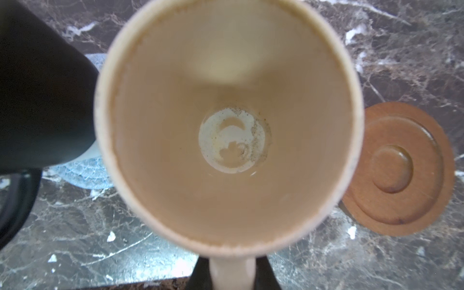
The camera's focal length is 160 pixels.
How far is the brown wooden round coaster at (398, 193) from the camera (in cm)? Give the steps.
Physical size ≈ 10.7 cm
Edge pixels: (387, 234), (419, 109)
Size in the image = √((419 − 387)² + (234 − 109)²) = 129 px
Depth = focal length × physical size ÷ size in the image = 160 × 10.7 ÷ 129 = 13.3 cm
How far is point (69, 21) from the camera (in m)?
0.15
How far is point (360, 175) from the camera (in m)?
0.14
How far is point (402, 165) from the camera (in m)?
0.14
